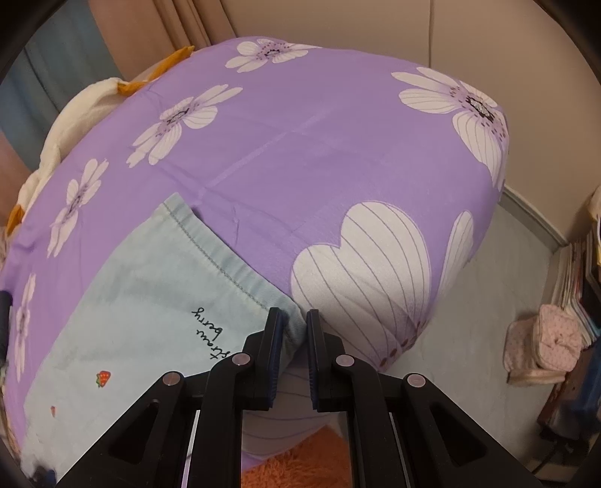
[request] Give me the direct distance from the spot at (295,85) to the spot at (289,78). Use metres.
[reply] 0.045m
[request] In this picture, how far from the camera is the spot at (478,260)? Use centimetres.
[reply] 54.7cm
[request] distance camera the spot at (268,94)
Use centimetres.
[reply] 25.1cm
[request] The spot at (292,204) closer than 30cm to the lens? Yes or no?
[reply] Yes
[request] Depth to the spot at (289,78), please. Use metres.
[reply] 0.271m
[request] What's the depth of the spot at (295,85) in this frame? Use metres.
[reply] 0.248m
